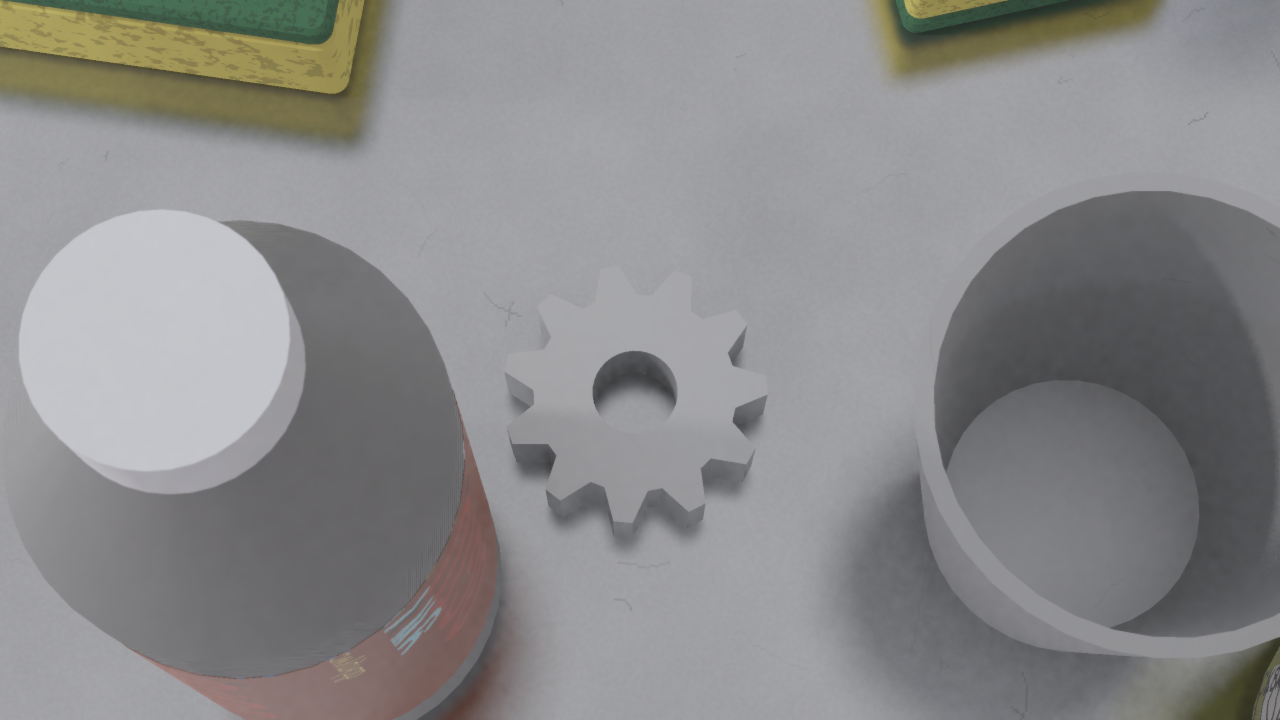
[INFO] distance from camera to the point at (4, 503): 17 in.
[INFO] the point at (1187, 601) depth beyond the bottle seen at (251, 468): 5 in.
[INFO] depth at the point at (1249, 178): 17 in.
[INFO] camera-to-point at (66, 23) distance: 17 in.
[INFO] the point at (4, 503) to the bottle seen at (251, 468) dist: 6 in.
